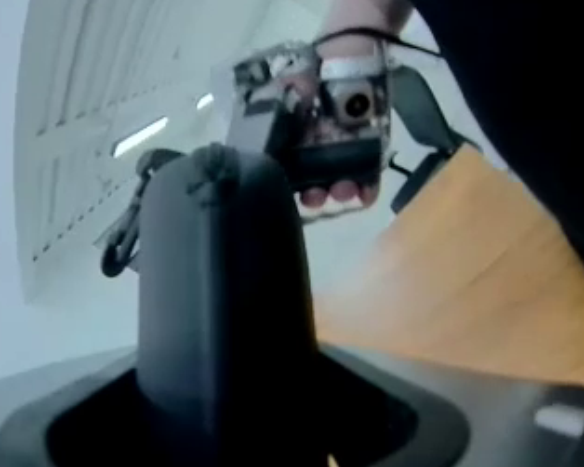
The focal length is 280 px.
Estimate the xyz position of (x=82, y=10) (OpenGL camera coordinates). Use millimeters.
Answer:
(-1314, 1505, -1180)

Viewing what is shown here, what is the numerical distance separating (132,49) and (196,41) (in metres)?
1.27

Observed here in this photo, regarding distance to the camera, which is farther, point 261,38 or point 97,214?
point 261,38

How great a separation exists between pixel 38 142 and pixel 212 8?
2.72 m

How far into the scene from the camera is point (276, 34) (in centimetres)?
453.5

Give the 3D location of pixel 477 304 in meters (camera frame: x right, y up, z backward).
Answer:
(0.254, -0.097, -0.365)

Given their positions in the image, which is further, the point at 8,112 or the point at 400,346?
the point at 8,112

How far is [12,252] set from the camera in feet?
5.52

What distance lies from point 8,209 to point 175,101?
292.9 cm

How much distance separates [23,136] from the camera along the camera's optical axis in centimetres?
114.4

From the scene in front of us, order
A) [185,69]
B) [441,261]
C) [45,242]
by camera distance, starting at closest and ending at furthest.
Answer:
[441,261] → [45,242] → [185,69]

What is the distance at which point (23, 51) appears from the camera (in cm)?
80.5

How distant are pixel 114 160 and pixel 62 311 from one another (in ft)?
6.58

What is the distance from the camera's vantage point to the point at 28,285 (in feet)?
6.96

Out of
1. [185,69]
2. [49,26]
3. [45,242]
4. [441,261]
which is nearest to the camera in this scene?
[441,261]

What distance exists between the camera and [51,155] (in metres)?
1.61

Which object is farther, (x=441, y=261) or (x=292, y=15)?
(x=292, y=15)

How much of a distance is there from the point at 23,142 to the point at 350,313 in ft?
6.54

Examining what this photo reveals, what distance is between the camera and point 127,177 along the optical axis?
12.645 feet

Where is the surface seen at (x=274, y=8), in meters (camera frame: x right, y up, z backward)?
(-0.127, 4.141, -4.297)

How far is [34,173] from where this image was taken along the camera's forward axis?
1.45m

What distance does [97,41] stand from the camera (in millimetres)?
1525

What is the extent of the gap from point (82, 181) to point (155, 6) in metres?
2.10
